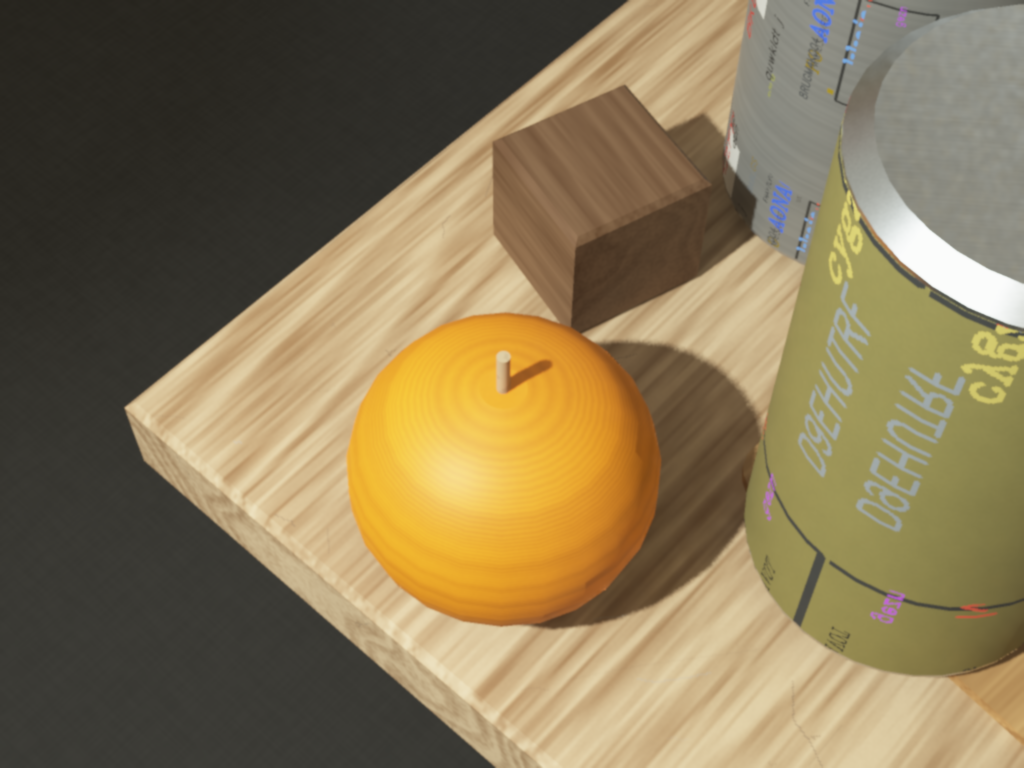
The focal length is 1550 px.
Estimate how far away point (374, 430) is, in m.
0.291
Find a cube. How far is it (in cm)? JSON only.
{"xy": [598, 208], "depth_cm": 33.6}
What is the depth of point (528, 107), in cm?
40.1
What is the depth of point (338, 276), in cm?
37.1
